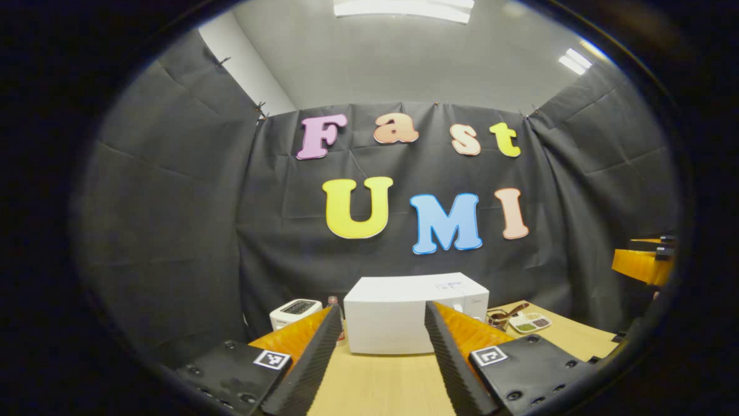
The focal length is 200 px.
Which is closer: the spot at pixel <326, 192>, the closed microwave located at <411, 312>? The closed microwave located at <411, 312>.
depth from camera for the spot at pixel <462, 88>
Answer in millimetres. A rough figure will do. 1977 mm.
What's the distance from my viewpoint to the spot at pixel <299, 207>? Answer in millimetres. A rough figure will do. 986 mm.
What's the additional depth of the spot at pixel <283, 160> compared with the spot at pixel <472, 346>? Answer in millimetres. A rough figure will do. 1021 mm.
